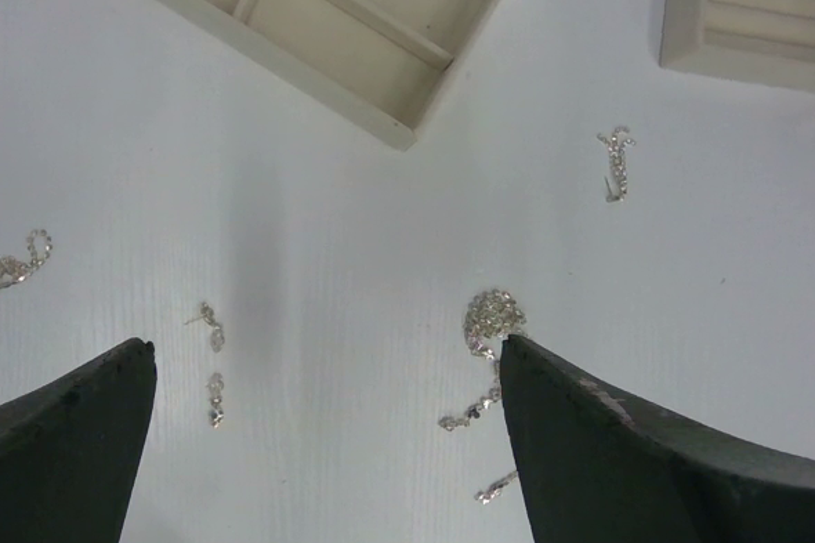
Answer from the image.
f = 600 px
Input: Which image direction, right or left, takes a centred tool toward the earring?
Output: right
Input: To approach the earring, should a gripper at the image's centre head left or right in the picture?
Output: right
